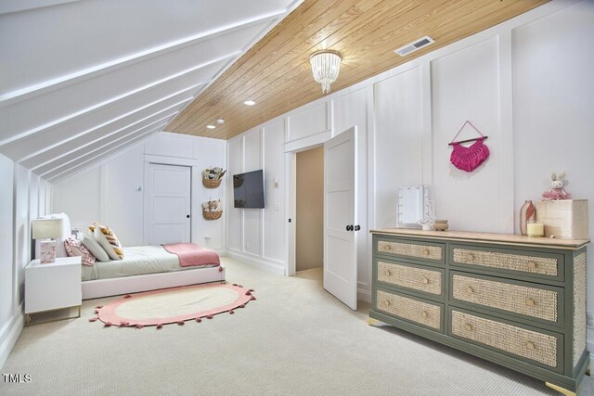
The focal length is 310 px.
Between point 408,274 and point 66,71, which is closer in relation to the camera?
point 66,71

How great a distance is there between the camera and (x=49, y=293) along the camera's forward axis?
286cm

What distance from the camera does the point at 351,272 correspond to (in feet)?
10.9

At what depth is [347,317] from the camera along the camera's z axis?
3.09 m

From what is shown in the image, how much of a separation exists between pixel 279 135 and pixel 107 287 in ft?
10.7

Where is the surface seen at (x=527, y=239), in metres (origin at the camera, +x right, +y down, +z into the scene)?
(1.54, 0.28, 2.05)

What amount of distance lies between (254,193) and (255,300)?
7.96ft

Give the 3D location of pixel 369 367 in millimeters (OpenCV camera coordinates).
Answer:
(510, 1189, 2141)

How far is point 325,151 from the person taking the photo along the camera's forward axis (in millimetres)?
4082

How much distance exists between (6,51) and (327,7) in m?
1.92

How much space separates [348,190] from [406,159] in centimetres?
70

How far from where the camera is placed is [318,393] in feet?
6.05

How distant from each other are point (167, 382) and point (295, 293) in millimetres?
2131

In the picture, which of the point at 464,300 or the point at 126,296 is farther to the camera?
the point at 126,296

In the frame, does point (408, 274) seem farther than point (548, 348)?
Yes

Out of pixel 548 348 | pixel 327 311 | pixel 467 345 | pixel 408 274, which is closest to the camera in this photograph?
pixel 548 348

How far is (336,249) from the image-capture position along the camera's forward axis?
12.3ft

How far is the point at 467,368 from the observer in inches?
84.5

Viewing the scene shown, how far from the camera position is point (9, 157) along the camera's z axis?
232cm

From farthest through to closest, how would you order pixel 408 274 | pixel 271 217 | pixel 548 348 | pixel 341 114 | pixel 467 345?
1. pixel 271 217
2. pixel 341 114
3. pixel 408 274
4. pixel 467 345
5. pixel 548 348

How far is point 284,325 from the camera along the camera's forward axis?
2.87 m

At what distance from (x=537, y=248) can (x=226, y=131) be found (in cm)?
536

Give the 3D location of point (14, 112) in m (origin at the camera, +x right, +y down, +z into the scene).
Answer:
(-1.37, -0.41, 1.48)
